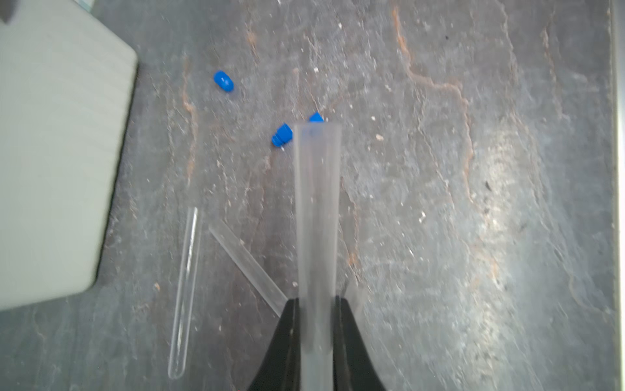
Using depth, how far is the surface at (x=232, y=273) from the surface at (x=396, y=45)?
26.6 centimeters
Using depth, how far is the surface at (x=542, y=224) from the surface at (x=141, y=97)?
46.2 centimeters
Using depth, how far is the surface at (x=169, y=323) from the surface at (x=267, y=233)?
13.7 centimeters
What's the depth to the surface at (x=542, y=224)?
15.6 centimeters
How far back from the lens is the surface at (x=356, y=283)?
18.3 centimeters
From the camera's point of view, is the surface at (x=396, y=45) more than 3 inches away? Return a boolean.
True
